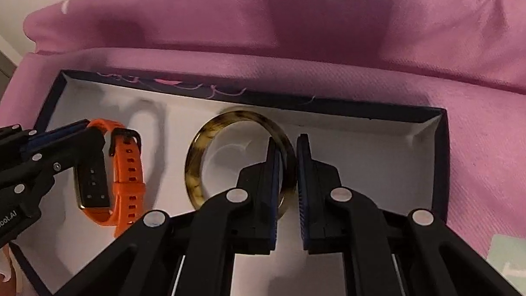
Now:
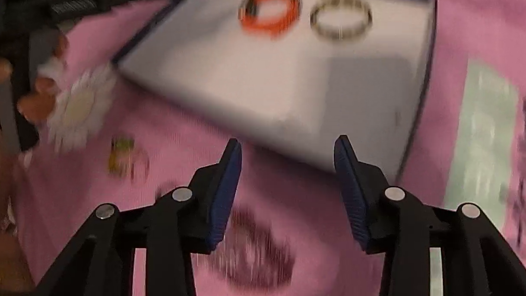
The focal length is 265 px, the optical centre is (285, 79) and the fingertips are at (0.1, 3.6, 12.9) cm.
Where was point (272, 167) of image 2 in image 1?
out of view
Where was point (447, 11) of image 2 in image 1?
[459, 111]
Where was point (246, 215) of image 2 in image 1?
out of view
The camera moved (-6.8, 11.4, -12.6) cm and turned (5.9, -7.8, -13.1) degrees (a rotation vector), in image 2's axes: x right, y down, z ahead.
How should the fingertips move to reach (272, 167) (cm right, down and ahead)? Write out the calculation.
In image 1: out of view, so can't triangulate
Depth ≈ 17.0 cm
Right of the camera ≈ -0.9 cm
Down from the camera ≈ 5.9 cm
From the fingertips = (right, down, depth) - fingertips = (-0.9, 5.9, 17.0) - (0.1, 3.6, 12.9) = (-1.0, 2.3, 4.1) cm
Would closing now pinch that exact spot? no
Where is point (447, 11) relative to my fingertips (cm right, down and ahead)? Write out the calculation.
In image 1: (459, 111)
Lens distortion: too large to triangulate
Depth ≈ 22.4 cm
Right of the camera ≈ 16.3 cm
Down from the camera ≈ -6.9 cm
From the fingertips = (right, down, depth) - fingertips = (16.3, -6.9, 22.4) - (0.1, 3.6, 12.9) = (16.2, -10.5, 9.5) cm
Would closing now pinch that exact spot? no
